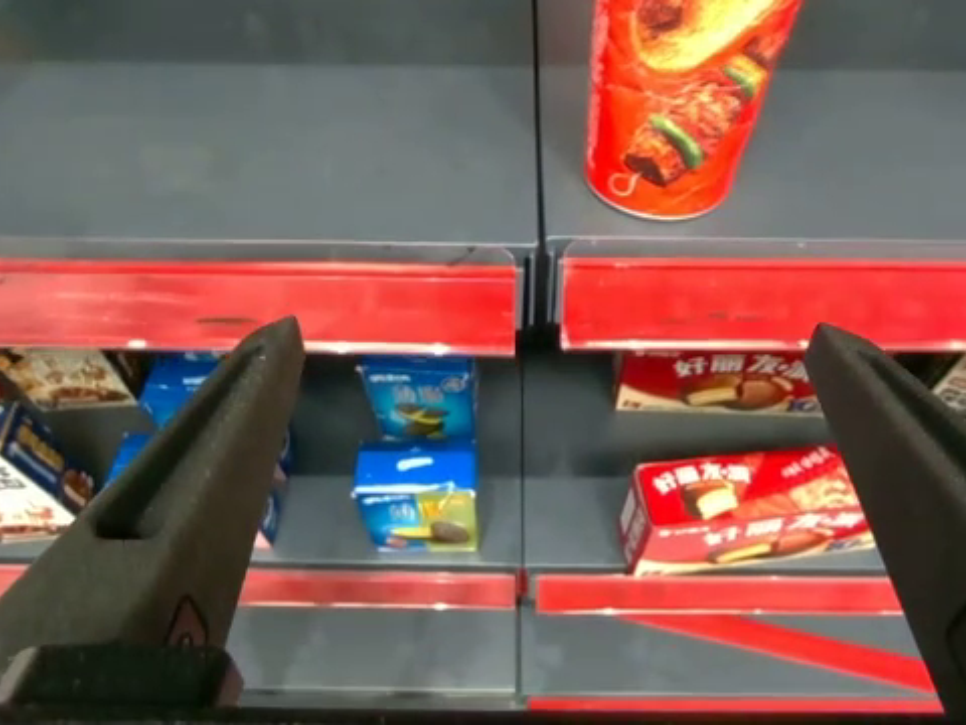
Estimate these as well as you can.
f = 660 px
- For my lab report, what is the width of the dark blue cracker box located at <415, 476>? Answer in a sentence.
- The physical width of the dark blue cracker box located at <415, 476> comes out to 0.089 m.
- The red chip can located at <683, 51> or the dark blue cracker box located at <415, 476>, which one's closer? Answer in a sentence.
- In the depth comparison of the dark blue cracker box located at <415, 476> and the red chip can located at <683, 51>, the closer one is the red chip can.
- How far away from the viewer does the red carton located at <719, 510> sit? Answer in a sentence.
- Seen from the camera, the red carton located at <719, 510> lies at a depth of 0.510 m.
